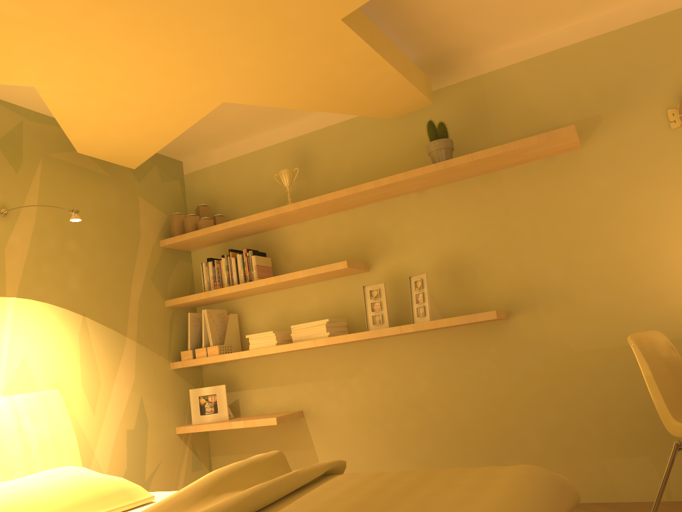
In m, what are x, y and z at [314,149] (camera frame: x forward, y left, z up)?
(3.78, 0.17, 0.68)

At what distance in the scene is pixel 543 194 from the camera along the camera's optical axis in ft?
10.2

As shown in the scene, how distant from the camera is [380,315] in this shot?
328 cm

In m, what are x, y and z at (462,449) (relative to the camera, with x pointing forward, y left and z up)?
(3.17, -0.65, -1.04)

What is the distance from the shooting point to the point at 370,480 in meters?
2.03

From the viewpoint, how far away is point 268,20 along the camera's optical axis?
227 centimetres

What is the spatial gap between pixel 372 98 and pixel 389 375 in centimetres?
155

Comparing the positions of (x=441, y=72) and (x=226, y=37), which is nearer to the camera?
(x=226, y=37)

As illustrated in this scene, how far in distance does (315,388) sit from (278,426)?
0.36 meters

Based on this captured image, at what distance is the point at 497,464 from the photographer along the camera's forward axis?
122 inches

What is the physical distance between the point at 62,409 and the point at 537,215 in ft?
8.52

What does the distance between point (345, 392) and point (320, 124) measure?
1679 millimetres

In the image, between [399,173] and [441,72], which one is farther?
[441,72]

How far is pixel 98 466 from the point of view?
3139 mm

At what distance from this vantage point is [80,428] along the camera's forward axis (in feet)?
10.1

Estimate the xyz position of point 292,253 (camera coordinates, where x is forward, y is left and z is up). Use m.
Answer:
(3.78, 0.31, 0.01)

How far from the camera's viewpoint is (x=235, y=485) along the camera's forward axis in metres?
2.14

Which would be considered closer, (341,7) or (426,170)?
(341,7)

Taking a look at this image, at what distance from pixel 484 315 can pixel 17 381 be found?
2276 millimetres

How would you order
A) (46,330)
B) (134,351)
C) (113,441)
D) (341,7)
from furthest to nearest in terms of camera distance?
(134,351) → (113,441) → (46,330) → (341,7)

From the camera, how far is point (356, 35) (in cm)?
246

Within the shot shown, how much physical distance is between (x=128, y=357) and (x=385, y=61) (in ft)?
7.25

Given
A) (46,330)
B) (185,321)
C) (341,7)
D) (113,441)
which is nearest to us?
(341,7)
